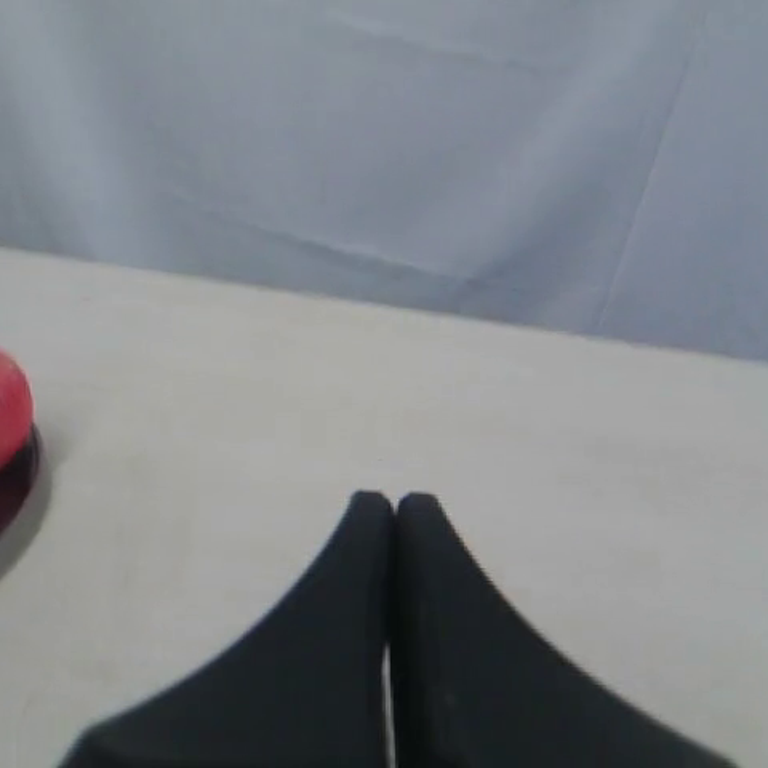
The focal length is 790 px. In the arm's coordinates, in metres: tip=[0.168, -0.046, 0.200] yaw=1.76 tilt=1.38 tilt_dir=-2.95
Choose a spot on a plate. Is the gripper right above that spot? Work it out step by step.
Plate: at (18, 488)
Going straight down, the gripper lands: below the picture
Offset right in the picture ≈ -0.197 m
Offset up in the picture ≈ 0.263 m
Picture right, in the arm's axes = (cos(yaw), sin(yaw)) = (cos(1.76), sin(1.76)) = (-0.188, 0.982)
Picture up, in the arm's axes = (-sin(yaw), cos(yaw)) = (-0.982, -0.188)
Move = offset right · picture right + offset up · picture up = -0.197 · (-0.188, 0.982) + 0.263 · (-0.982, -0.188) = (-0.221, -0.243) m
Goal = tip + move = (0.168, -0.046) + (-0.221, -0.243) = (-0.053, -0.289) m
Length of the move = √((-0.221)² + (-0.243)²) = 0.328 m
Lined up (within 0.02 m)? 0.328 ≥ 0.02, so no
